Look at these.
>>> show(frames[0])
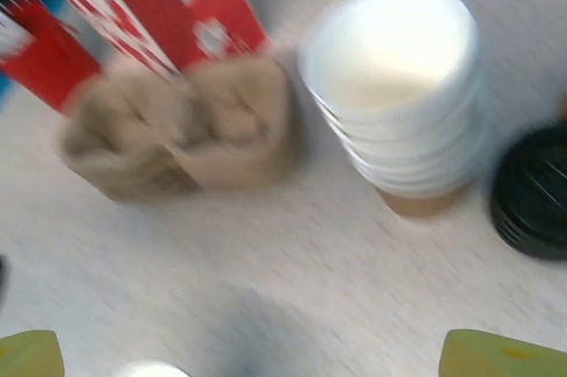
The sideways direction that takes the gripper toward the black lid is right.
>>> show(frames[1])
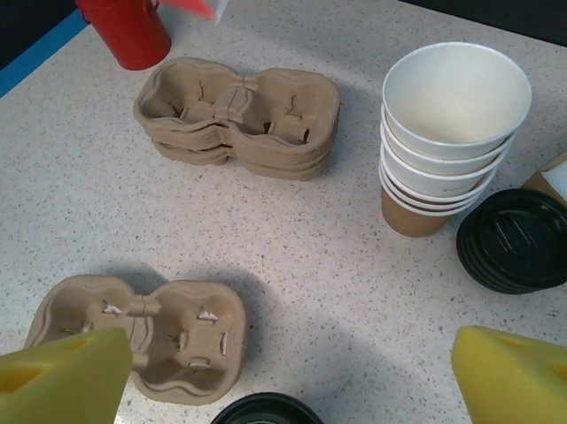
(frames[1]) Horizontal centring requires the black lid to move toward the left.
